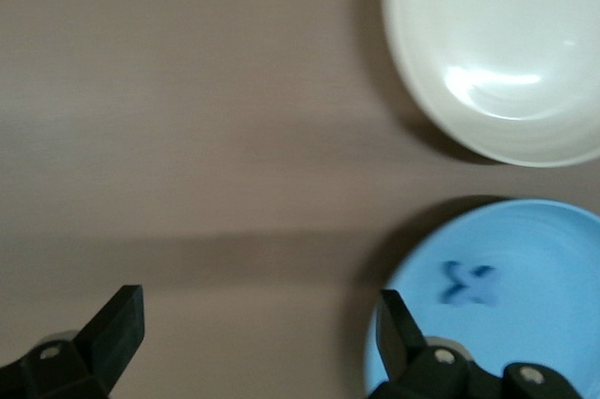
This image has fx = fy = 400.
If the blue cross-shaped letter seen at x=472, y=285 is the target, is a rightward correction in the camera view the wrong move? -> no
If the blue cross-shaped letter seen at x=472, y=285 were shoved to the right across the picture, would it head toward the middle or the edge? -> the edge
